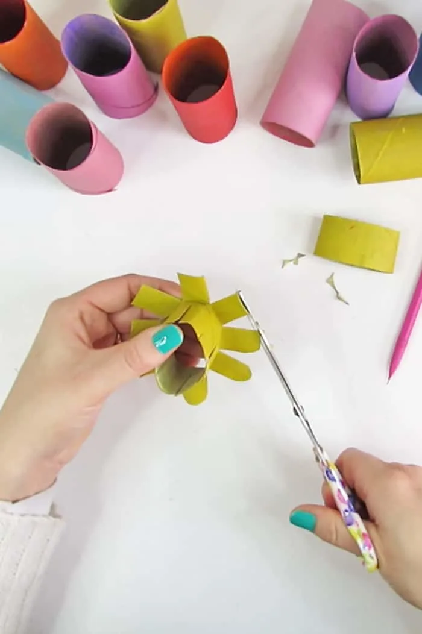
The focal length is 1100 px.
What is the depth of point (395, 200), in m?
0.661
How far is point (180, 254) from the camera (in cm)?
67.4
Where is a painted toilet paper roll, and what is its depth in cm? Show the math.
Pixel: (202, 88)
Opposite edges: (190, 38), (214, 142)
Size in the image = sqrt((214 - 190)**2 + (142 - 38)**2) = 107 px
Real size ~ 6.3 cm
Depth = focal length * real size / size in the image = 1100 * 6.3 / 107 = 64.8 cm
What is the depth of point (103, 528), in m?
0.661
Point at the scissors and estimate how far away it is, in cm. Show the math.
Pixel: (324, 461)
Opposite edges: (239, 290), (377, 566)
Size in the image = sqrt((377 - 239)**2 + (566 - 290)**2) = 309 px
Real size ~ 16.4 cm
Depth = focal length * real size / size in the image = 1100 * 16.4 / 309 = 58.4 cm
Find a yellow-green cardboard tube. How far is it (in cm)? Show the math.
Pixel: (358, 244)
Opposite edges: (319, 234), (396, 254)
Size in the image = sqrt((396 - 319)**2 + (254 - 234)**2) = 80 px
Real size ~ 4.7 cm
Depth = focal length * real size / size in the image = 1100 * 4.7 / 80 = 64.6 cm
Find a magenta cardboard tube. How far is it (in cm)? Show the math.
Pixel: (108, 66)
Opposite edges: (74, 18), (141, 113)
Size in the image = sqrt((141 - 74)**2 + (113 - 18)**2) = 116 px
Real size ~ 6.9 cm
Depth = focal length * real size / size in the image = 1100 * 6.9 / 116 = 65.4 cm
